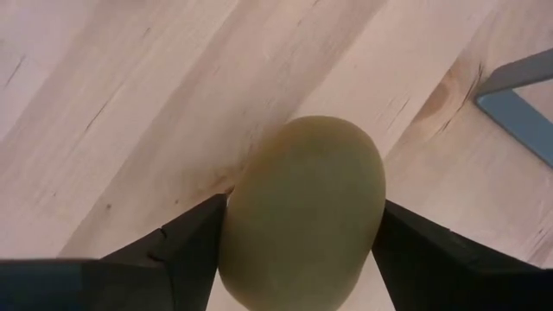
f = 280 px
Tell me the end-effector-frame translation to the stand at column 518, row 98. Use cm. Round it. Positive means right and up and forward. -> [10, 4, 3]
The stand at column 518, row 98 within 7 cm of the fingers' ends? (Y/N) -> N
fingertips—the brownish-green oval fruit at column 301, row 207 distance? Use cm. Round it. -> 3
